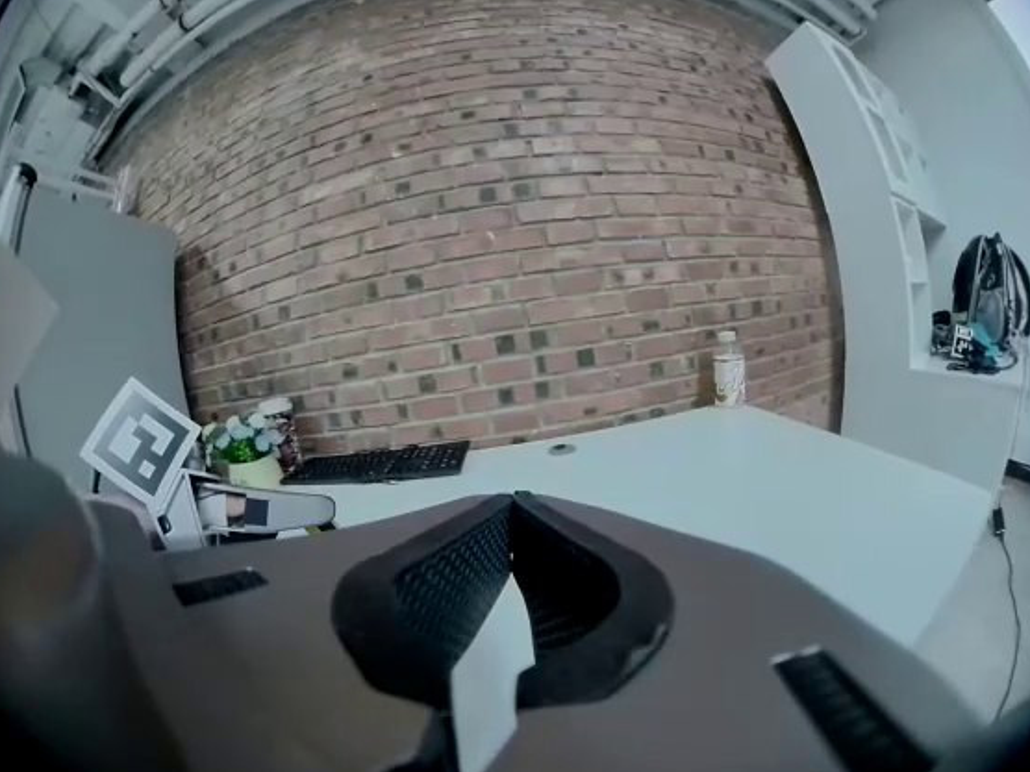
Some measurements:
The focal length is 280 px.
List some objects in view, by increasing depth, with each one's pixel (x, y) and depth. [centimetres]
1. black keyboard: [438, 460], 52.3 cm
2. white plastic bottle: [728, 360], 55.0 cm

